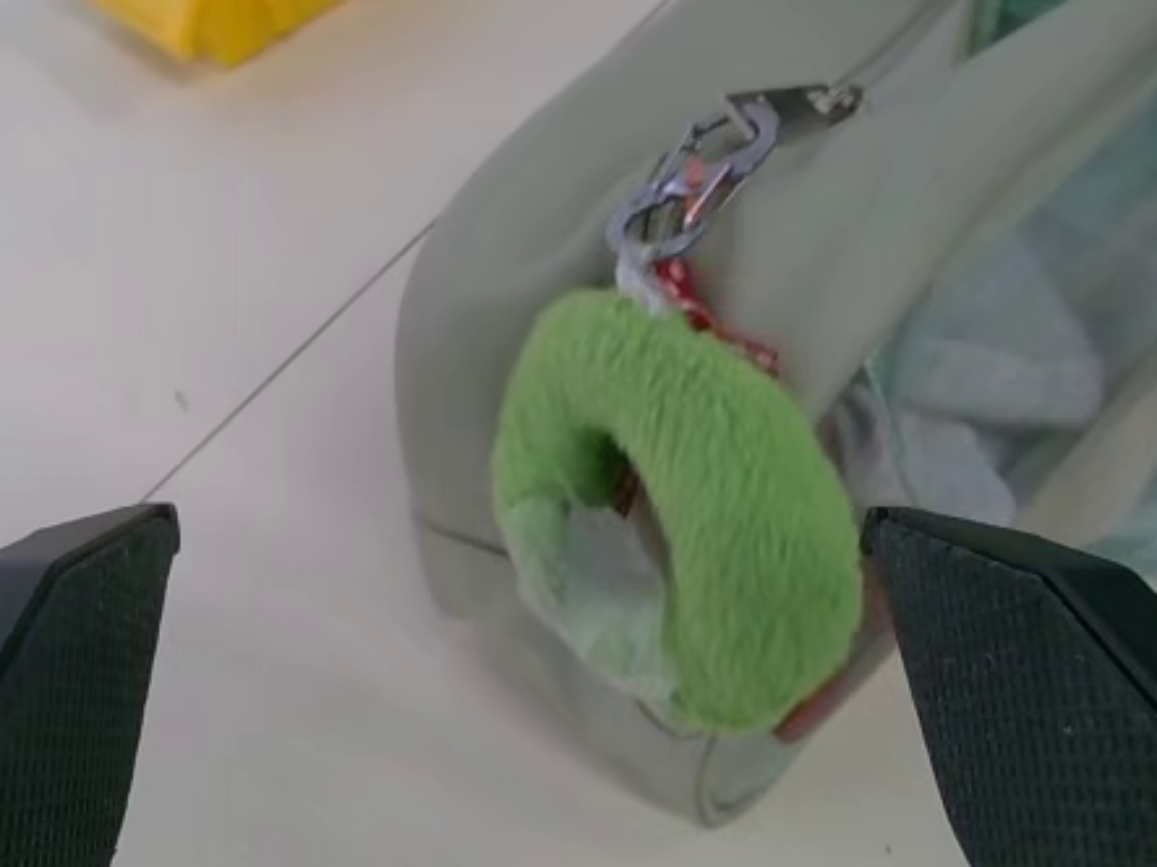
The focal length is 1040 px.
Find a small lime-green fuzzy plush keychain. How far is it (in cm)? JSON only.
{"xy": [724, 628], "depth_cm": 13.8}
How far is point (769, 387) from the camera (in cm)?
14.0
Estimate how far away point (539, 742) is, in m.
0.259
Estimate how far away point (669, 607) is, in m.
0.149
